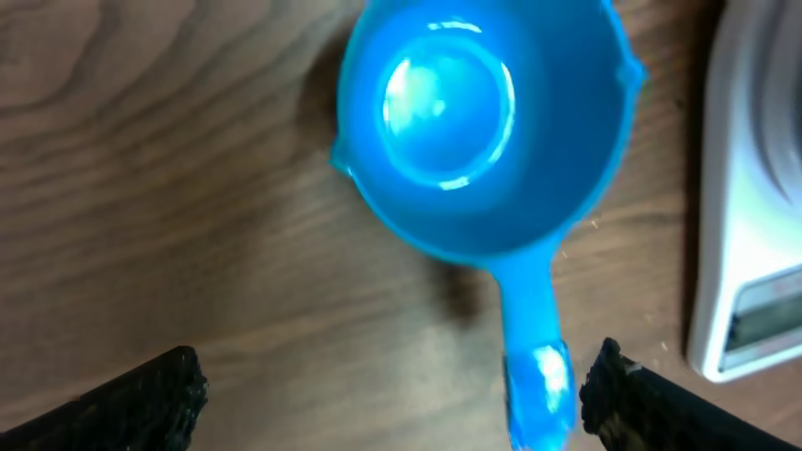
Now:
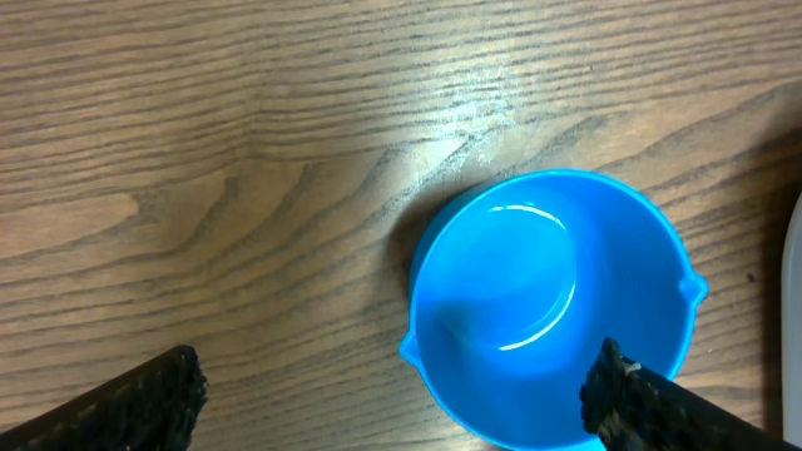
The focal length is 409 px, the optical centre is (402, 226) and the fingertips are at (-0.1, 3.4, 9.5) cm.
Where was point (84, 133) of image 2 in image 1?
out of view
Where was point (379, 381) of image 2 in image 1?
[320, 237]
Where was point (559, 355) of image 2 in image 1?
[508, 182]
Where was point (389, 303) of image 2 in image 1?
[320, 151]
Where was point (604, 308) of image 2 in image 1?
[546, 126]
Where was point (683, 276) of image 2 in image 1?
[620, 61]
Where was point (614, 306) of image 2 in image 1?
[555, 122]
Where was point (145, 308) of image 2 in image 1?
[26, 176]
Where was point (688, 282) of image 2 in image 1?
[625, 67]
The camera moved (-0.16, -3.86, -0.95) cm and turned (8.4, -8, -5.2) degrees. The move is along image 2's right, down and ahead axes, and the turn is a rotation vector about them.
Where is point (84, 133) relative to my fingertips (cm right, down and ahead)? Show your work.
Same point in image 1: out of view, so can't triangulate
Depth ≈ 15.0 cm
Right of the camera ≈ -11.8 cm
Down from the camera ≈ -3.5 cm
Offset = (right, down, depth) − fingertips = (-11.8, -3.5, 15.0) − (-0.1, 3.4, 9.5) = (-11.7, -6.9, 5.5) cm
If I closed now, would that point be between the fingertips? no
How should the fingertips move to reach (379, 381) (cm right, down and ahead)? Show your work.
Same point in image 1: (320, 237)
Lens distortion: small
Corrected for the turn = (320, 237) rotated by (-8.4, 8, 5.2) degrees = (374, 292)
Disparity in y = 292 − 381 = -89 px
Pixels from centre = 292 − 226 = 66 px
Depth = (focal length × move down − pixels from centre × move ahead) / disparity = (409 × (-3.86) − 66 × (-0.95)) / (-89) = (-1578.74 − (-62.7)) / (-89) = -1516.04 / (-89) = 17.0 cm
Right of the camera = (x − centre x) × depth / focal length = (379 − 402) × 17.0 / 409 = -1.0 cm
Down from the camera = (y − centre y) × depth / focal length = (381 − 226) × 17.0 / 409 = 6.4 cm
Offset = (right, down, depth) − fingertips = (-1.0, 6.4, 17.0) − (-0.1, 3.4, 9.5) = (-0.9, 3.0, 7.5) cm
If I closed now, would that point be between the fingertips? no
